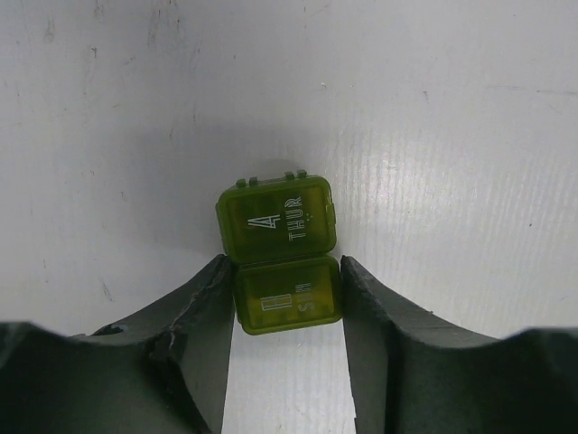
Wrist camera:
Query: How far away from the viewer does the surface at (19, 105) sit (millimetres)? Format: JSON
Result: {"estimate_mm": 137}
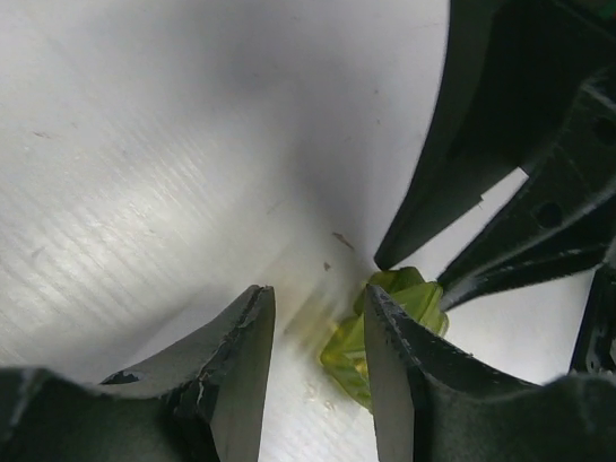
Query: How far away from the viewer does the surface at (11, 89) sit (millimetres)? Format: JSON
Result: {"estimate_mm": 130}
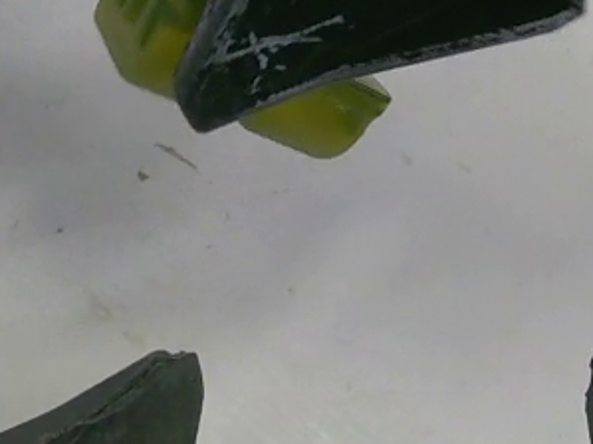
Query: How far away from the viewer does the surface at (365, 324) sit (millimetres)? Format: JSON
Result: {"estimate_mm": 259}
